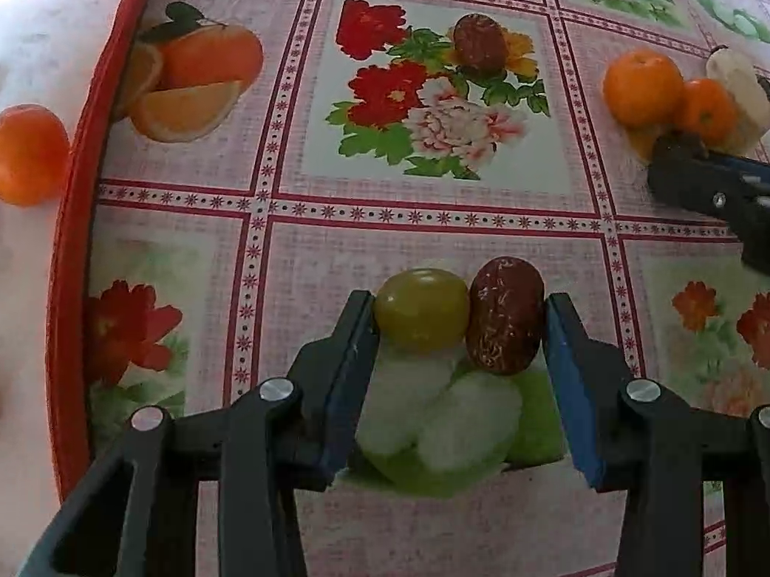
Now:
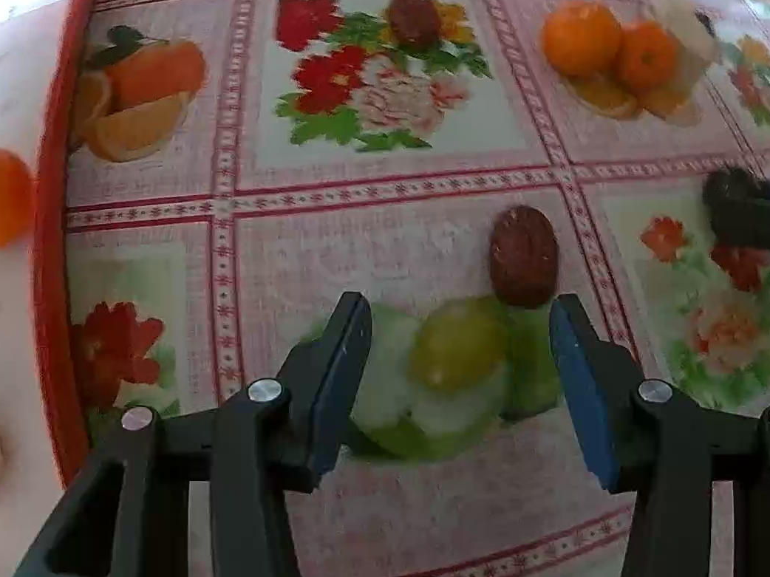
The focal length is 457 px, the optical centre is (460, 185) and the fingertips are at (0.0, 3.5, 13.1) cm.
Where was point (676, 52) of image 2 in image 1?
[734, 114]
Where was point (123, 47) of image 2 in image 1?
[180, 24]
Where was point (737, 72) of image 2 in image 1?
out of view
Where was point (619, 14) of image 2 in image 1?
[683, 67]
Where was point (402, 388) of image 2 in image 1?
[409, 418]
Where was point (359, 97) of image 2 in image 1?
[415, 117]
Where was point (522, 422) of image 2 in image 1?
[525, 470]
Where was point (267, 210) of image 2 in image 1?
[304, 218]
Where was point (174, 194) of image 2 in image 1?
[212, 185]
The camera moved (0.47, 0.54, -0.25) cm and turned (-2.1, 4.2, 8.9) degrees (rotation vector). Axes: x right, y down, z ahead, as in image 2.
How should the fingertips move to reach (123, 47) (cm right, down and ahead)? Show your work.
Same point in image 1: (180, 24)
Lens distortion: too large to triangulate
Estimated depth ~ 15.5 cm
Right of the camera ~ -15.0 cm
Down from the camera ~ -6.1 cm
Offset = (right, down, depth) - fingertips = (-15.0, -6.1, 15.5) - (0.0, 3.5, 13.1) = (-15.0, -9.6, 2.4) cm
Would closing now pinch that exact spot? no
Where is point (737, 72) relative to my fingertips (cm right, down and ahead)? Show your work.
Same point in image 1: out of view, so can't triangulate
Estimated depth ~ 24.7 cm
Right of the camera ~ 17.7 cm
Down from the camera ~ -7.3 cm
Offset = (right, down, depth) - fingertips = (17.7, -7.3, 24.7) - (0.0, 3.5, 13.1) = (17.7, -10.8, 11.6) cm
Would closing now pinch that exact spot? no
